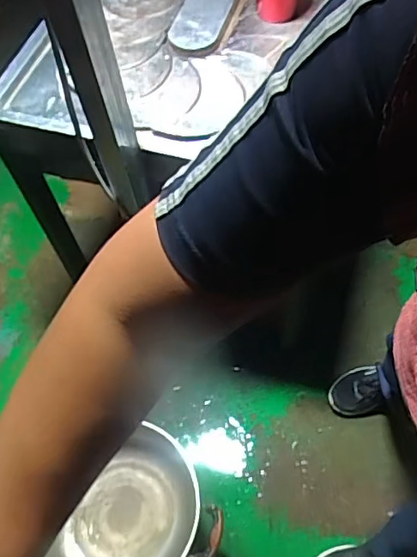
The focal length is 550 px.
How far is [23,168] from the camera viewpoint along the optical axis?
986 millimetres

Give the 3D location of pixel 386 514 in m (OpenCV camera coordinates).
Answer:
(0.390, 0.516, 1.183)

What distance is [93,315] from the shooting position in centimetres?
30.3

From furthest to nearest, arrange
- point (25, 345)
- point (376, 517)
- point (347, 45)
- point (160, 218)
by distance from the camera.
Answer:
point (25, 345) > point (376, 517) > point (160, 218) > point (347, 45)

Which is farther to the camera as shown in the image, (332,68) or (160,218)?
(160,218)

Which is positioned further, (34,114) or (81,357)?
(34,114)

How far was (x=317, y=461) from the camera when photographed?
1245 millimetres

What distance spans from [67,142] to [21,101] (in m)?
0.109

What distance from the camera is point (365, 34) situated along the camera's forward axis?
0.628ft

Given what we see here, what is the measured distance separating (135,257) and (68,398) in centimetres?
8.6

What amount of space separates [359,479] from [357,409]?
152 millimetres

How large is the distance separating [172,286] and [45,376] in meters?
0.089

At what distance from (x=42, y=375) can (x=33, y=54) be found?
2.553 feet

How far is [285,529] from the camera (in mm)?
1178

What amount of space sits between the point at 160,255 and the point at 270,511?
1059 millimetres

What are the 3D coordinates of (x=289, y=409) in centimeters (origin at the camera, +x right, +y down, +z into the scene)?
(19.5, 31.2, 130.1)

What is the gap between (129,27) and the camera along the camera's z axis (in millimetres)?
999

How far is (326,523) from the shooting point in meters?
1.184

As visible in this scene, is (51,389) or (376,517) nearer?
(51,389)

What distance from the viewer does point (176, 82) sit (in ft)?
2.993

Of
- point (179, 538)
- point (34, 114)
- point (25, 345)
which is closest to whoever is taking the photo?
point (34, 114)

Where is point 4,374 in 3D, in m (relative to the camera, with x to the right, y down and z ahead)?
(-0.493, 0.234, 1.382)

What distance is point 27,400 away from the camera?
314mm
